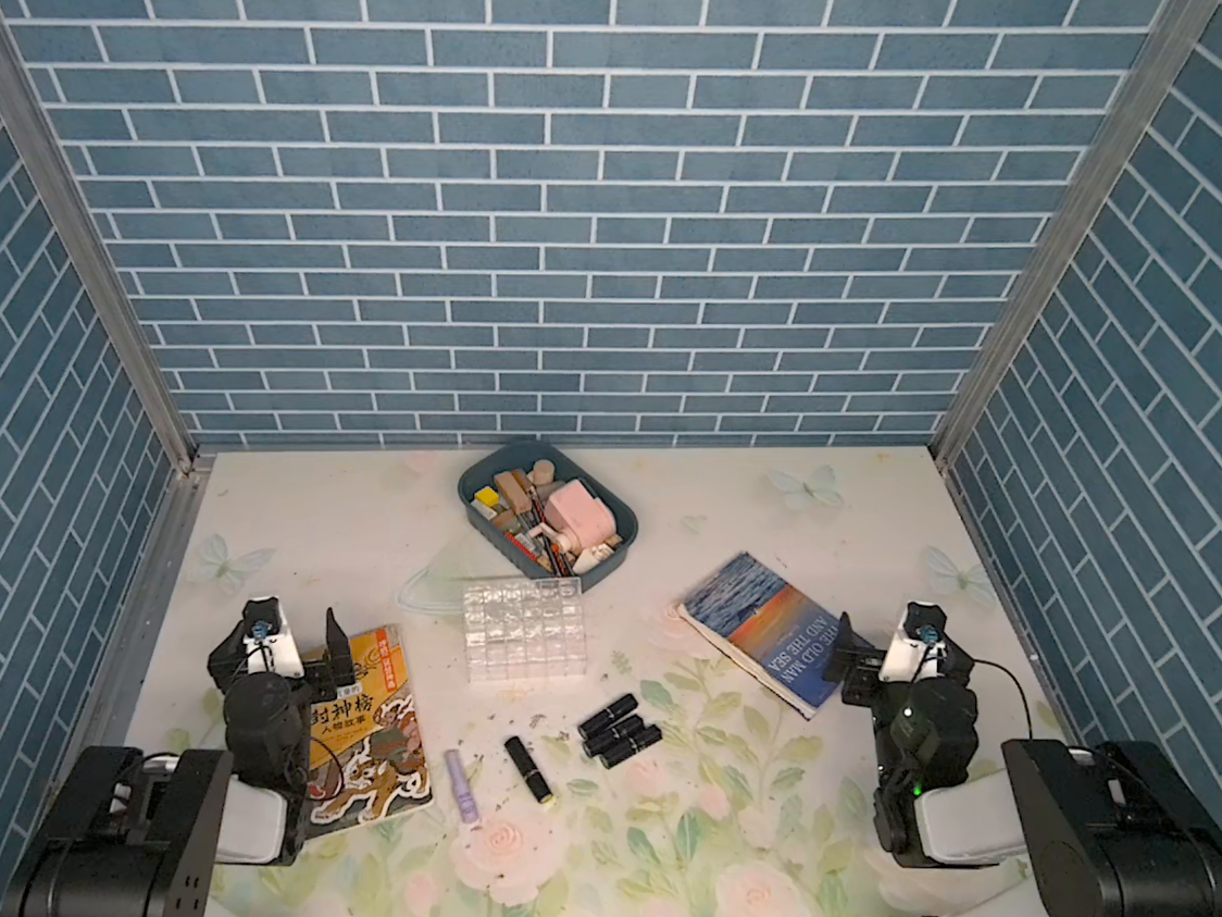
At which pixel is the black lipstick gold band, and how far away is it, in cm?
(539, 785), 89.1 cm
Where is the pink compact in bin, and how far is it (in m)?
(572, 509), 1.068 m
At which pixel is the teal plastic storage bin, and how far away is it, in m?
(537, 505), 1.119 m
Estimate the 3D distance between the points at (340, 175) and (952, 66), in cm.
67.9
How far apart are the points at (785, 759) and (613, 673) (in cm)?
22.1
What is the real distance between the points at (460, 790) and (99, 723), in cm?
45.9
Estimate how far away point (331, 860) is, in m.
0.85
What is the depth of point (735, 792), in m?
0.90
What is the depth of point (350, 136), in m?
0.90
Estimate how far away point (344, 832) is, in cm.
86.0
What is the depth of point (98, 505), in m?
1.05
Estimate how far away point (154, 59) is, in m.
0.84
